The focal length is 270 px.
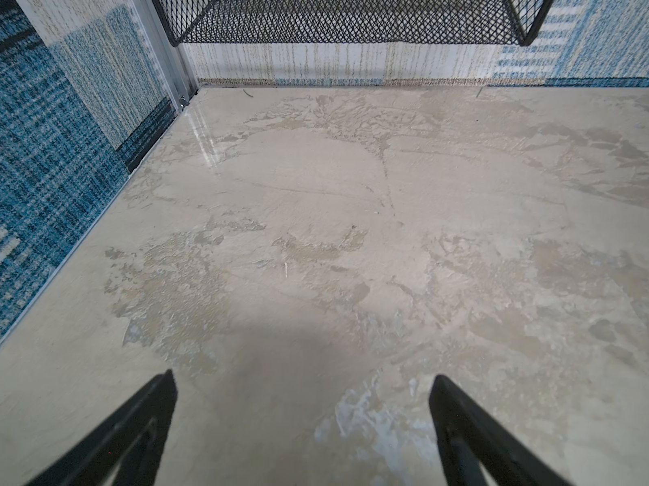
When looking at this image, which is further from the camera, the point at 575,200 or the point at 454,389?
the point at 575,200

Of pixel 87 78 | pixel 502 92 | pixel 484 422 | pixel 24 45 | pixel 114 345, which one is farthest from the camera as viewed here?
pixel 502 92

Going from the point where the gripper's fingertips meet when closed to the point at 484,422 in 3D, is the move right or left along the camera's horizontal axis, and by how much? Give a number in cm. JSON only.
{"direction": "right", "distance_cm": 5.0}

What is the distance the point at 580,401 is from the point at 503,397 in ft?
0.122

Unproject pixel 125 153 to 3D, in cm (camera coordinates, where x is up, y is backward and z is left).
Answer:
(10.9, -33.0, 25.9)

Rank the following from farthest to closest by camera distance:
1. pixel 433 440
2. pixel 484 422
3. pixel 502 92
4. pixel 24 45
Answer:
pixel 502 92 → pixel 24 45 → pixel 433 440 → pixel 484 422

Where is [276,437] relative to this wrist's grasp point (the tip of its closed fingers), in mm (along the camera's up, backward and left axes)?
(-47, -47, 17)

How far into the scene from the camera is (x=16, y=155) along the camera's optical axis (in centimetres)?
21.6

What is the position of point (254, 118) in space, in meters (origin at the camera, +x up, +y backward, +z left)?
(0.143, -0.324, 0.087)

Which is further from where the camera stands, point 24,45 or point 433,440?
point 24,45

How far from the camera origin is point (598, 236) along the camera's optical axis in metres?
0.213

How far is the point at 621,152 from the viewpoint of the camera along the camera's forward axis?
26.5 centimetres

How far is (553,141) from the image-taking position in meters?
0.277

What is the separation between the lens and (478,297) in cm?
18.7

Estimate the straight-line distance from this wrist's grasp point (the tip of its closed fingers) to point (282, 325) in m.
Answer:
0.083

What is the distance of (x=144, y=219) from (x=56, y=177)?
0.383 ft

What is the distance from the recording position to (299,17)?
314mm

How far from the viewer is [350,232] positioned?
21.9 cm

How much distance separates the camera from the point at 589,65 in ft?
1.162

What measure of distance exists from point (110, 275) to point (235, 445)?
6.07 inches

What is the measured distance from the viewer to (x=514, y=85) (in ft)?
1.121

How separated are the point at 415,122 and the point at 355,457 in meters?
0.291

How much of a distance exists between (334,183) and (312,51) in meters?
0.247

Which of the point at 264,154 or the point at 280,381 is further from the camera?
the point at 264,154

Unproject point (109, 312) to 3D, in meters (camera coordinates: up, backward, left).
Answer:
(-0.047, -0.183, 0.154)

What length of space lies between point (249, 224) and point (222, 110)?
196mm

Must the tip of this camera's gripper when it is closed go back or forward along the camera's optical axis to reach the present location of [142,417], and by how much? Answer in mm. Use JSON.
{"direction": "back", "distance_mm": 23}
